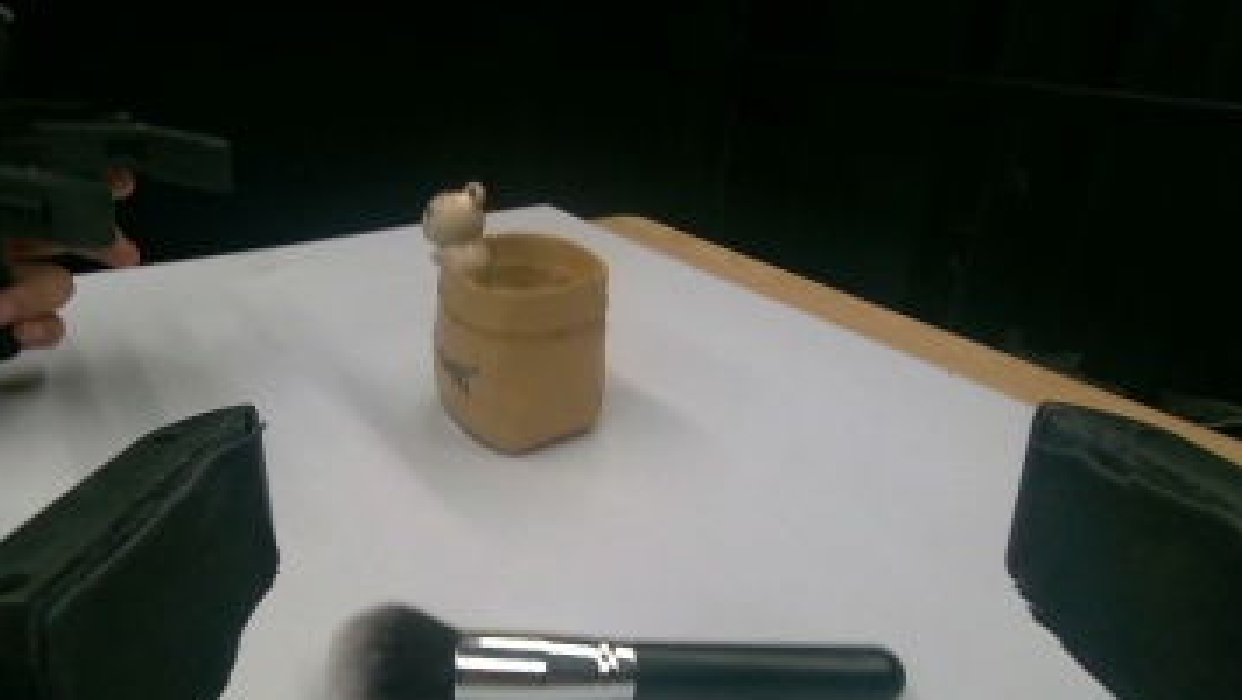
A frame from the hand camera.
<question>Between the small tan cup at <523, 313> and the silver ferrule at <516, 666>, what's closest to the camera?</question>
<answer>the silver ferrule</answer>
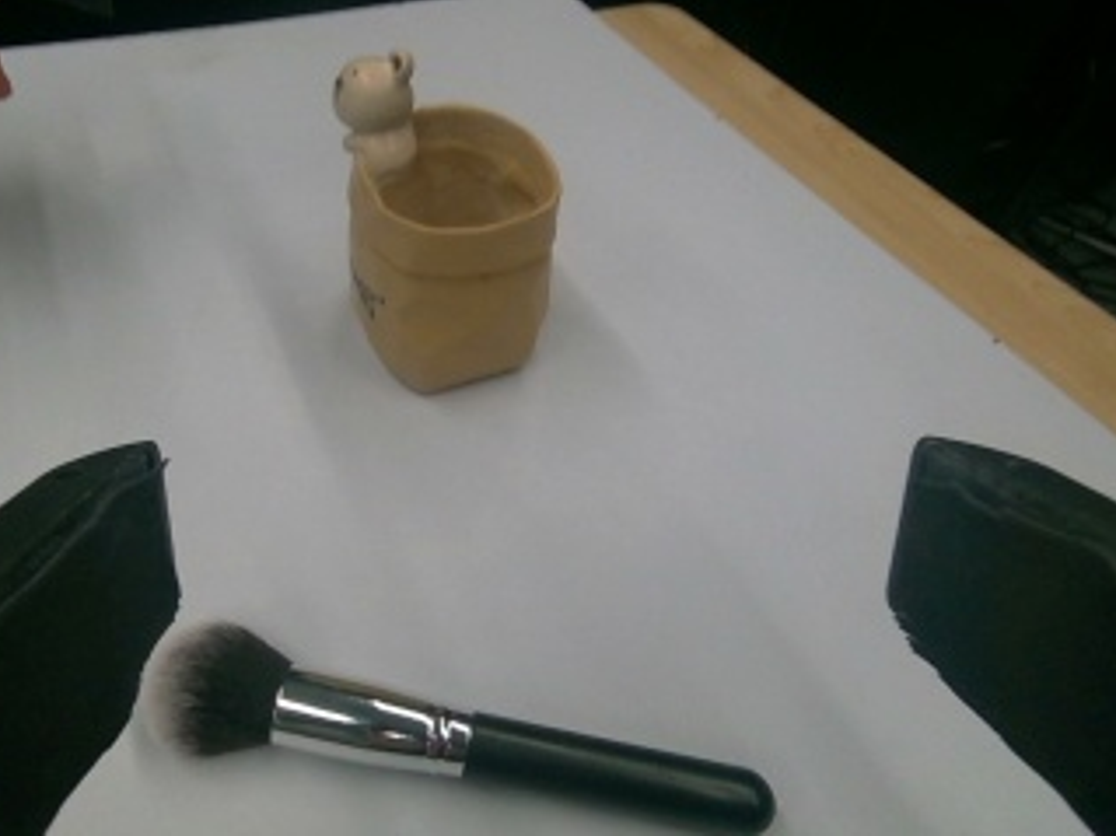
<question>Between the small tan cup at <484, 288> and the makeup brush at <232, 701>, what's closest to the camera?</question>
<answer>the makeup brush</answer>
